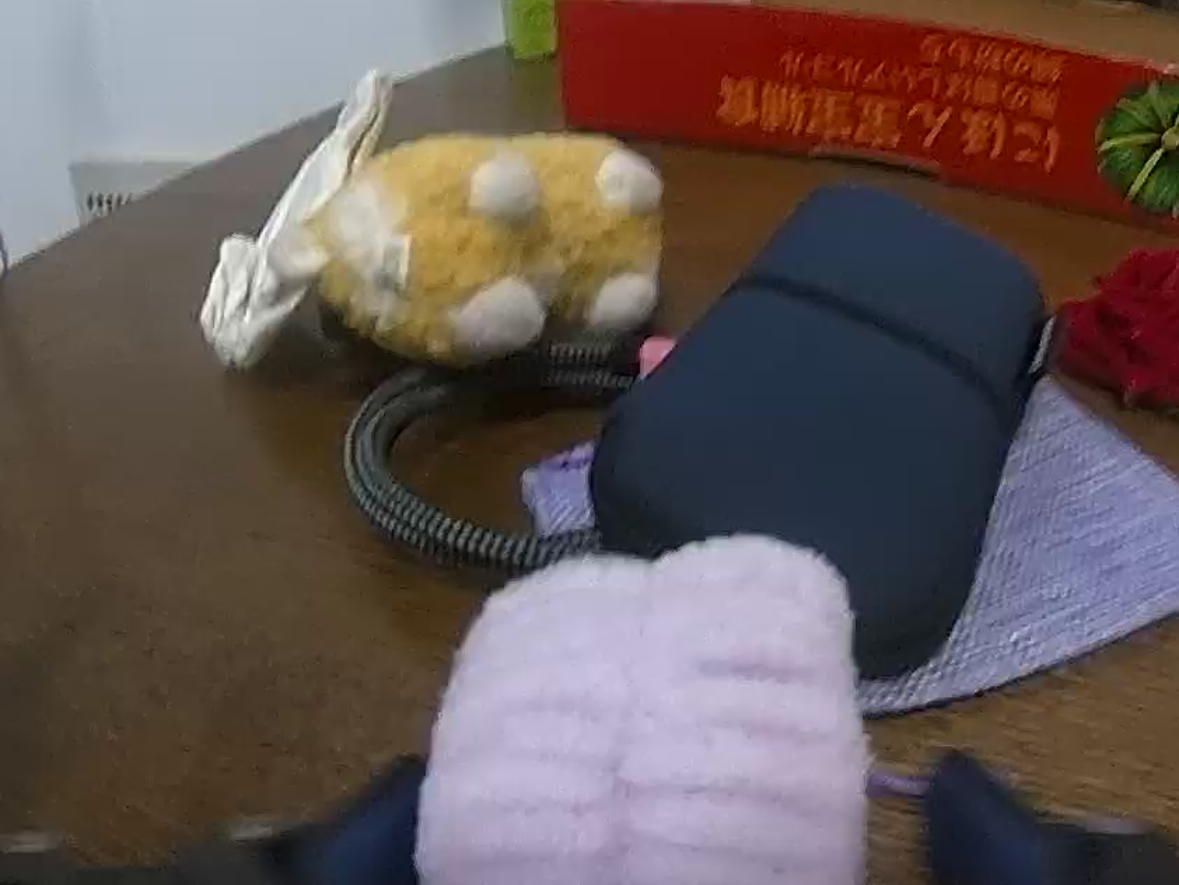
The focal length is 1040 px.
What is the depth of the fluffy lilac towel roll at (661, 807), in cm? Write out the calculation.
Real size ≈ 5.3 cm
Opposite edges: (420, 801), (865, 813)
Size in pixels = √((865 - 420)² + (813 - 801)²) = 445 px
Depth = focal length · real size / size in pixels = 1040 · 5.3 / 445 = 12.4 cm
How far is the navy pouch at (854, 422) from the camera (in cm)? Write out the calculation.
Real size ≈ 7.1 cm
Opposite edges: (681, 335), (997, 495)
Size in pixels = √((997 - 681)² + (495 - 335)²) = 354 px
Depth = focal length · real size / size in pixels = 1040 · 7.1 / 354 = 20.9 cm
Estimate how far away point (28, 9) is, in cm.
102.4
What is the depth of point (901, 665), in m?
0.18
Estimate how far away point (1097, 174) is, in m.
0.39
